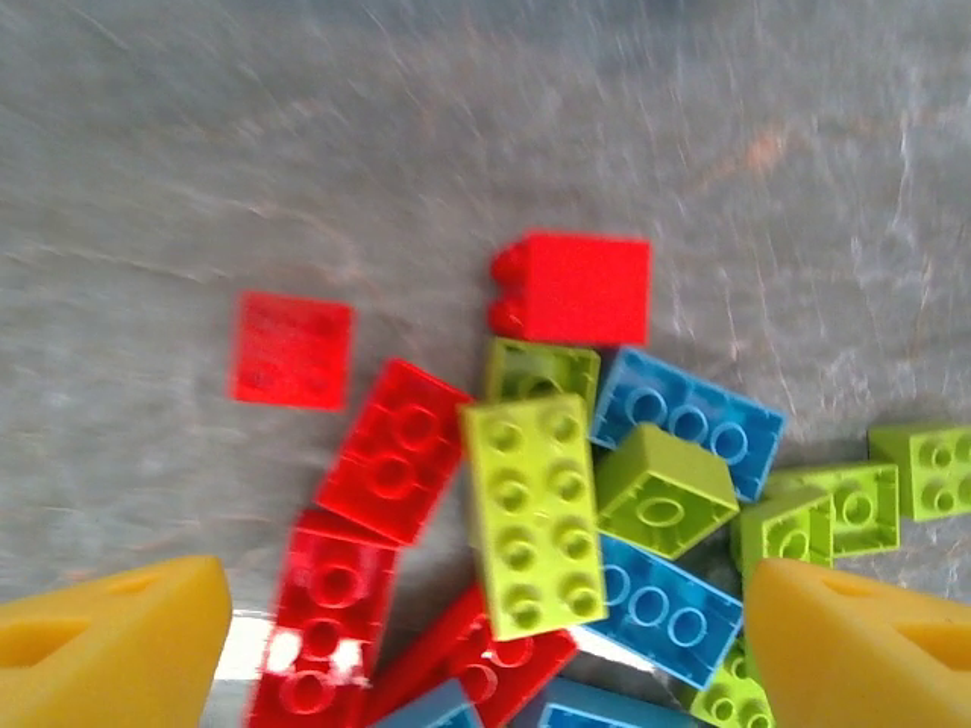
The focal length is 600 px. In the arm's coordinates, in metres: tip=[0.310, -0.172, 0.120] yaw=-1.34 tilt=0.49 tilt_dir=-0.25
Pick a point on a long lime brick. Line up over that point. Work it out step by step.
Long lime brick: at (531, 513)
Going straight down, the gripper lands at: (418, 478)
Gap right in the image ≈ 0.027 m
Gap up in the image ≈ -0.006 m
Image right, in the arm's axes = (cos(yaw), sin(yaw)) = (cos(-1.34), sin(-1.34)) = (0.229, -0.973)
Image up, in the arm's axes = (-sin(yaw), cos(yaw)) = (0.973, 0.229)
Move = gap right * image right + gap up * image up = 0.027 * (0.229, -0.973) + (-0.006) * (0.973, 0.229) = (0.000, -0.028) m
Target = tip + move = (0.310, -0.172) + (0.000, -0.028) = (0.310, -0.200) m
Distance to move = sqrt(0.000^2 + (-0.028)^2) = 0.028 m
Already lined up (within 0.02 m)? 0.028 >= 0.02, so no
